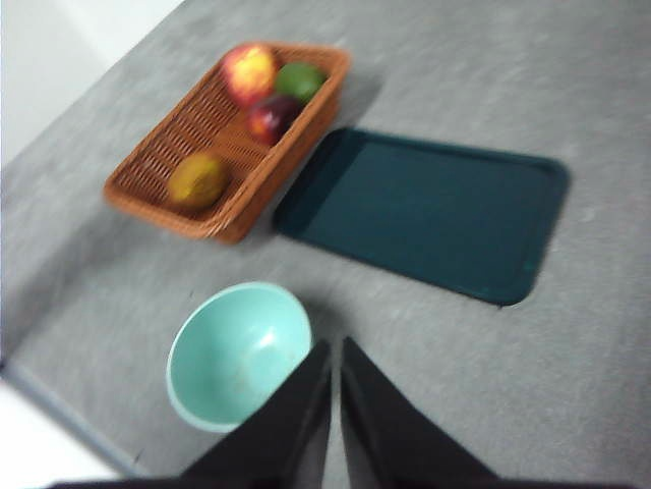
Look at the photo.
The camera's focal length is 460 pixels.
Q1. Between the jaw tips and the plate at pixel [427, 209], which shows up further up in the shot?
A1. The plate at pixel [427, 209].

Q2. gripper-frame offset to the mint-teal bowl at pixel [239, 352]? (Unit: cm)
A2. Left by 8.5 cm; down by 17.0 cm; forward by 24.6 cm.

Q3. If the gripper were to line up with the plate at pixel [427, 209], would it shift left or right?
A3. Right.

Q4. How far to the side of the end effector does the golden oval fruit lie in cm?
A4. Left by 14.7 cm.

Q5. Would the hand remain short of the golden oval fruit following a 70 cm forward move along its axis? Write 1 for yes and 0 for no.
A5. 0

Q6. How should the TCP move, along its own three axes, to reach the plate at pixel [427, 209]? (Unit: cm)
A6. Right by 9.2 cm; down by 6.0 cm; forward by 32.8 cm.

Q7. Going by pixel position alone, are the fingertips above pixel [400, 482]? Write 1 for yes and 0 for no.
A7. 1.

